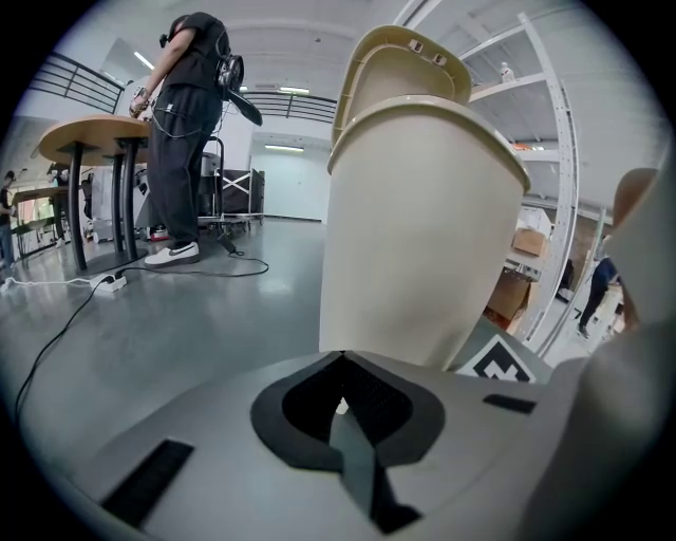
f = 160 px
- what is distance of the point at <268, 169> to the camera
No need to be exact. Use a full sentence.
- The point at <268, 169> is at a depth of 401 centimetres.
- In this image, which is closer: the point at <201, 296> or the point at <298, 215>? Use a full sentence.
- Comparing the point at <201, 296> with the point at <298, 215>, the nearer to the camera is the point at <201, 296>.
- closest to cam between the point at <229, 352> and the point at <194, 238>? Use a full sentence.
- Comparing how far the point at <229, 352> and the point at <194, 238> are from the camera, the nearer is the point at <229, 352>.
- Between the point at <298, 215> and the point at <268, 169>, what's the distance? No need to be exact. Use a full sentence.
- The real-world distance between the point at <298, 215> and the point at <268, 169> is approximately 165 centimetres.
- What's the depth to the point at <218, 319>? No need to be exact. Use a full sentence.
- In this image, the depth of the point at <218, 319> is roughly 36 centimetres.
